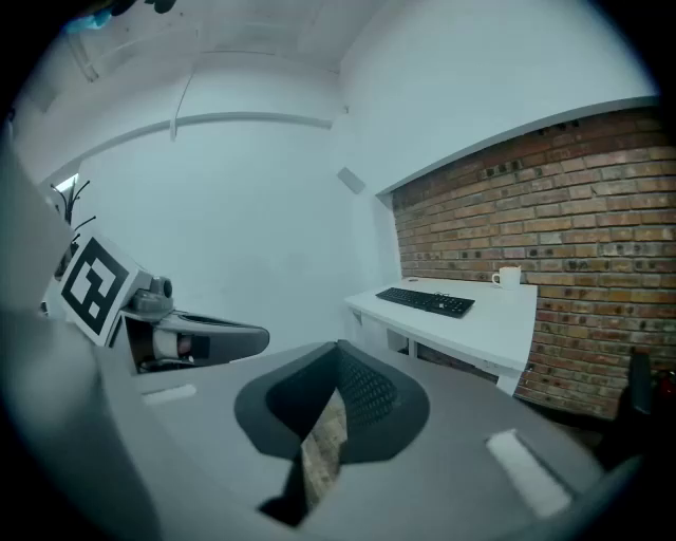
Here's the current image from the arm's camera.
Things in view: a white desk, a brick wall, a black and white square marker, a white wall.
Query: Given point (247, 217) and point (371, 173), return the one closer to the camera.
Result: Point (247, 217) is closer.
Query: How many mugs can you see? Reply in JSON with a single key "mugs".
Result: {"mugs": 1}
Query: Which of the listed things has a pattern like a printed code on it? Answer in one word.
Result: Marker
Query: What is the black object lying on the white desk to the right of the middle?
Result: It is a black computer keyboard.
Query: How far does the keyboard at (426, 300) lie from the point of view of this shot? Measure in mm.
Result: The keyboard at (426, 300) sits about 582mm away.
Query: What depth would a depth sensor at the camera report for point (208, 240)? Measure in mm.
Result: 817mm or so.
